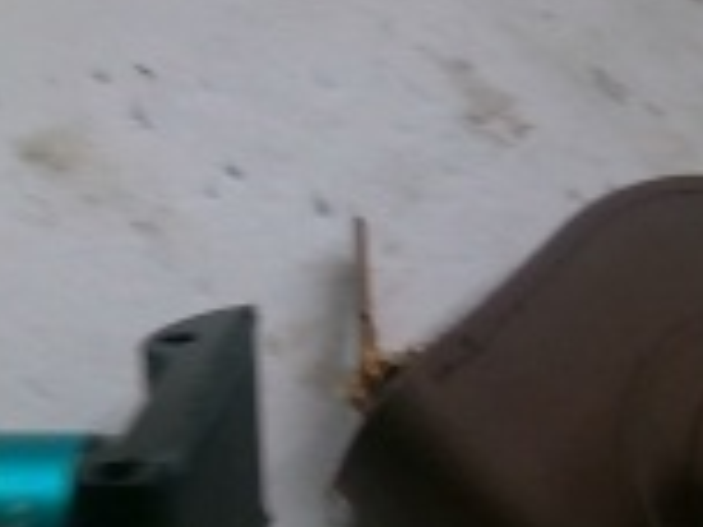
Estimate how far from the lens the pouch at (626,395) is. Use a full sentence.
From where the picture was taken, the pouch at (626,395) is about 110 millimetres away.

Can you tell me whether point (326,436) or point (677,159) is closer to the camera? Use a full sentence.
Of point (326,436) and point (677,159), the lower depth value goes to point (326,436).

Along the viewing direction, how far away is point (131,201)? Use a full sentence.
In camera coordinates, point (131,201) has a depth of 144 millimetres.

